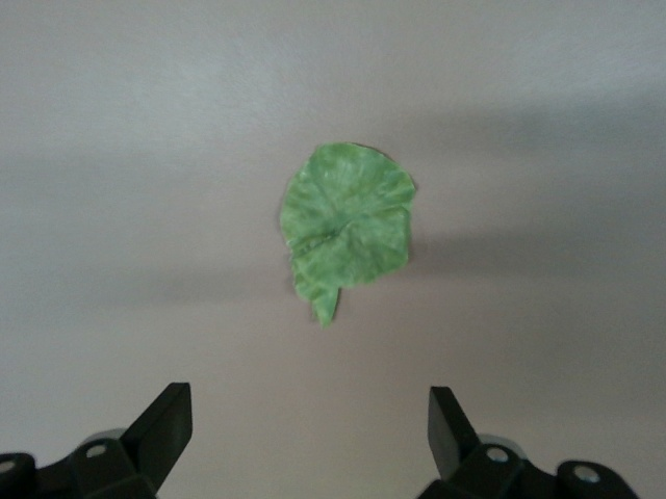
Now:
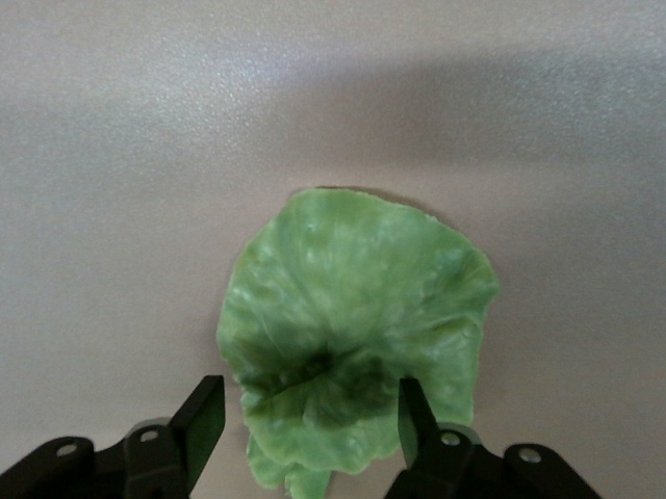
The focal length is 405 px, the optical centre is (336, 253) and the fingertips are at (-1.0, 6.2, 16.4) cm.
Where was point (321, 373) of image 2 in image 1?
[332, 234]
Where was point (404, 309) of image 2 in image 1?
[370, 200]
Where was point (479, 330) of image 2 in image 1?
[408, 212]
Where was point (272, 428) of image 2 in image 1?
[308, 265]
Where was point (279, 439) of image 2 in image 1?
[311, 271]
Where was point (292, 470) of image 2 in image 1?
[317, 295]
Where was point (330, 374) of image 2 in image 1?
[336, 234]
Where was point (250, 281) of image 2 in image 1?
[296, 190]
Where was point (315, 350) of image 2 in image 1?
[329, 222]
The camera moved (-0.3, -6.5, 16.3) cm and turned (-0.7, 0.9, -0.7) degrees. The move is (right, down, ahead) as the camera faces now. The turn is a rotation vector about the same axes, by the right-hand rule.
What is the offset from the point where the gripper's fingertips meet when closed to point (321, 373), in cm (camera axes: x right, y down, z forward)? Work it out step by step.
Same point in image 1: (332, 234)
Lens distortion: small
Corrected for the turn = (332, 234) rotated by (0.7, -0.9, 0.7) degrees = (326, 229)
Parallax in y = 229 − 373 = -144 px
Pixels from centre = 229 − 253 = -24 px
Depth = (focal length × move down − pixels from centre × move ahead) ÷ parallax = (405 × (-6.5) − (-24) × 16.3) ÷ (-144) = (-2632.5 − (-391.2)) ÷ (-144) = -2241.3 ÷ (-144) = 15.6 cm
Right of the camera = (x − centre x) × depth ÷ focal length = (321 − 336) × 15.6 ÷ 405 = -0.6 cm
Down from the camera = (y − centre y) × depth ÷ focal length = (373 − 253) × 15.6 ÷ 405 = 4.6 cm
From the fingertips = (right, down, depth) − fingertips = (-0.6, 4.6, 15.6) − (-1.0, 6.2, 16.4) = (0.4, -1.6, -0.8) cm
Between the fingers? maybe
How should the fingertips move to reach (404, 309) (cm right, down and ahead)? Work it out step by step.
Same point in image 1: (370, 200)
Lens distortion: small
Corrected for the turn = (370, 200) rotated by (0.7, -0.9, 0.7) degrees = (364, 195)
Parallax in y = 195 − 309 = -114 px
Pixels from centre = 195 − 253 = -58 px
Depth = (focal length × move down − pixels from centre × move ahead) ÷ parallax = (405 × (-6.5) − (-58) × 16.3) ÷ (-114) = (-2632.5 − (-945.4)) ÷ (-114) = -1687.1 ÷ (-114) = 14.8 cm
Right of the camera = (x − centre x) × depth ÷ focal length = (404 − 336) × 14.8 ÷ 405 = 2.5 cm
Down from the camera = (y − centre y) × depth ÷ focal length = (309 − 253) × 14.8 ÷ 405 = 2.0 cm
From the fingertips = (right, down, depth) − fingertips = (2.5, 2.0, 14.8) − (-1.0, 6.2, 16.4) = (3.5, -4.2, -1.6) cm
Between the fingers? no
